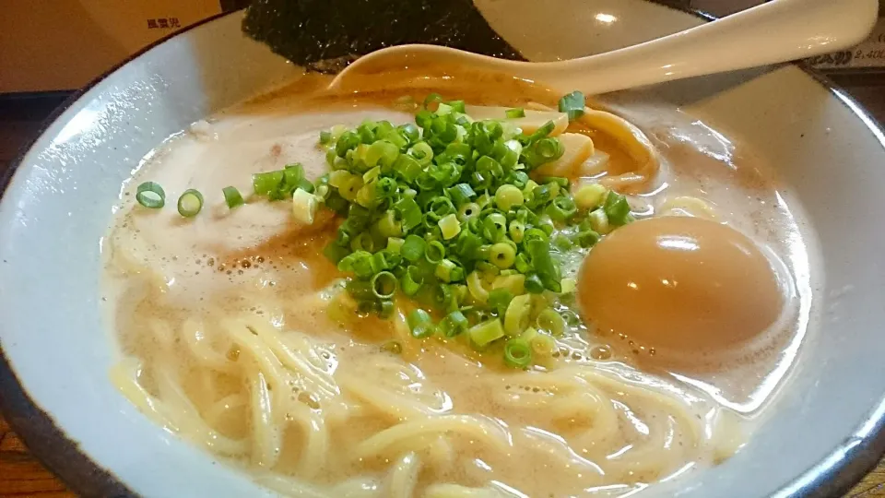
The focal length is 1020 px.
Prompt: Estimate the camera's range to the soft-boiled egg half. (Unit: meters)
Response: The soft-boiled egg half sits about 0.246 metres away.

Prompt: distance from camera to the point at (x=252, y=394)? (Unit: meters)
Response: Around 0.244 metres.

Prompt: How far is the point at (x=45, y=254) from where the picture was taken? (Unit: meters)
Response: It's 0.262 metres away.

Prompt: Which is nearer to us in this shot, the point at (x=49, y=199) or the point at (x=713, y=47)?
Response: It's the point at (x=49, y=199).

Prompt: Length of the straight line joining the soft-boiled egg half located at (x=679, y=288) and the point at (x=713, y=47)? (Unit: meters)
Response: Best guess: 0.111 metres.

